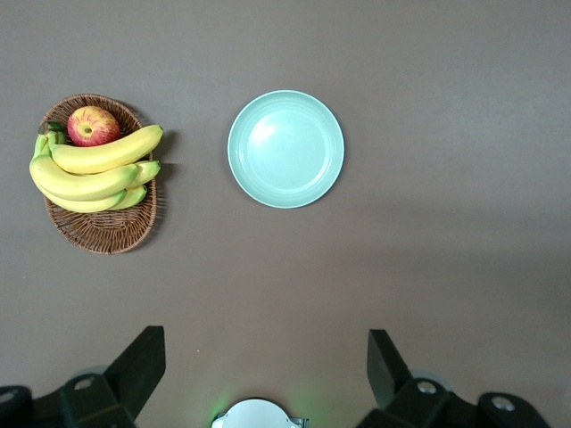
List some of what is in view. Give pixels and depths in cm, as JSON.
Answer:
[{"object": "brown wicker basket", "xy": [111, 232], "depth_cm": 64.2}, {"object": "pale mint-green plate", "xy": [286, 148], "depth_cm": 60.7}]

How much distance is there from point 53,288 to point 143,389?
2.262 ft

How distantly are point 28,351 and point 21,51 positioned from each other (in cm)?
58.0

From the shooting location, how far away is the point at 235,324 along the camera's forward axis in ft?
2.230

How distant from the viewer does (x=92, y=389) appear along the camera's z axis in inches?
4.06

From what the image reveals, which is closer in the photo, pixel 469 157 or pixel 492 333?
pixel 469 157

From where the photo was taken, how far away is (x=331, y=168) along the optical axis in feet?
1.969

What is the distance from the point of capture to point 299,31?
572mm

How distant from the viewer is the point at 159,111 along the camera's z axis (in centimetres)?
60.5

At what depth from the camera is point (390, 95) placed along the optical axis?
588 mm

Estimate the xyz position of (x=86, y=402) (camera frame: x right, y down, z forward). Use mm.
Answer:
(-57, 52, 97)

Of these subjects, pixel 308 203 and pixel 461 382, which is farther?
pixel 461 382

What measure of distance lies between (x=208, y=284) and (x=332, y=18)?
0.521m

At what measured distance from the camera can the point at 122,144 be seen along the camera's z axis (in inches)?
21.33

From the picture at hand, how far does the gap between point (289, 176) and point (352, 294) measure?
0.256 meters

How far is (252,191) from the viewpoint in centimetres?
60.8

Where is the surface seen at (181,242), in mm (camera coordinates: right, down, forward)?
(-201, 46, 651)
